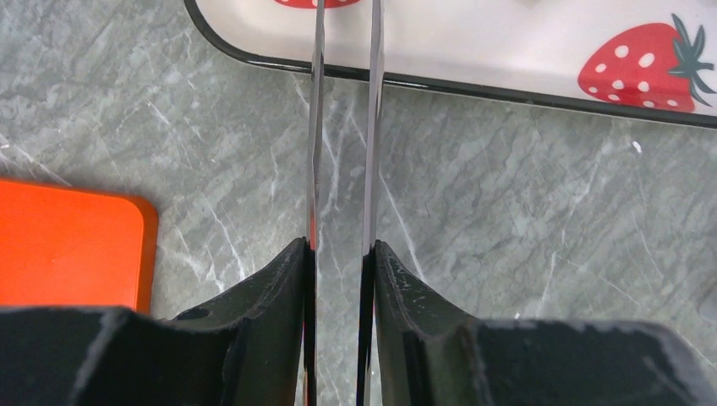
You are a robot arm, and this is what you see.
### Ignoring the half of the frame that the part of the white strawberry-print tray near (x=618, y=52) is missing from, which half remains to look at, right or left?
Right

### If every pixel's x were replaced by width minus x, which side would the orange tray near (x=78, y=234) land on, left or right?
Right

